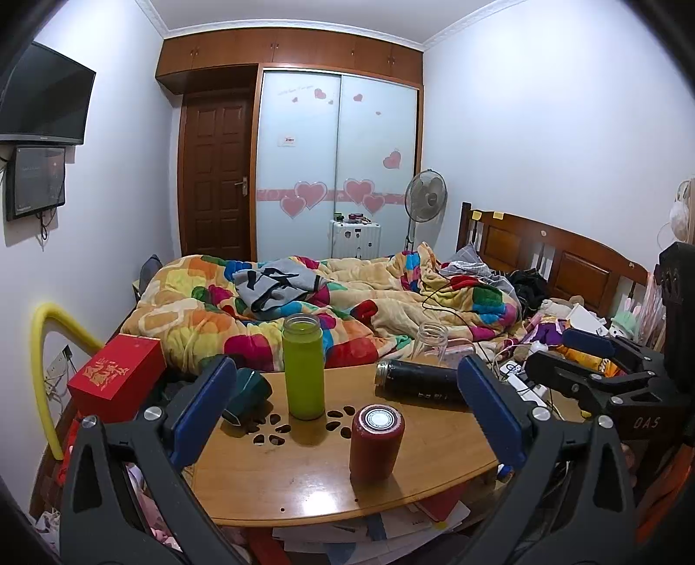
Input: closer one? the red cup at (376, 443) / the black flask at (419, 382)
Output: the red cup
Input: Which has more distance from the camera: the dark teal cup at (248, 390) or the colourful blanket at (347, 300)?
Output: the colourful blanket
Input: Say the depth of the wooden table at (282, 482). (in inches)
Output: 11.3 in
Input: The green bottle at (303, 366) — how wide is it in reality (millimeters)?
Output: 61 mm
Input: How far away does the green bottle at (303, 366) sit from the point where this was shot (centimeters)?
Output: 37.8 cm
